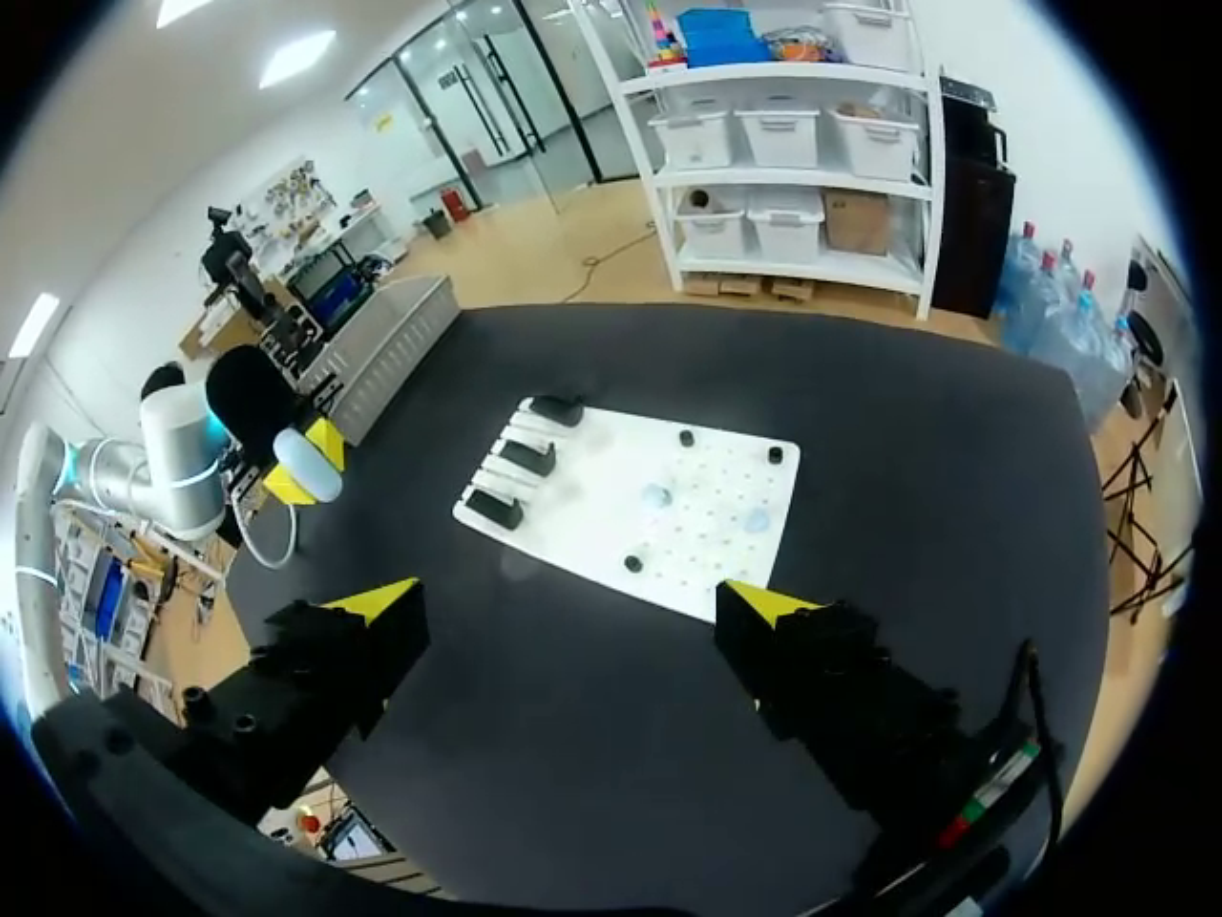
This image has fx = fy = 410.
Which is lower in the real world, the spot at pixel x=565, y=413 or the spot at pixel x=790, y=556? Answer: the spot at pixel x=790, y=556
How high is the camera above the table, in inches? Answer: around 11.7 inches
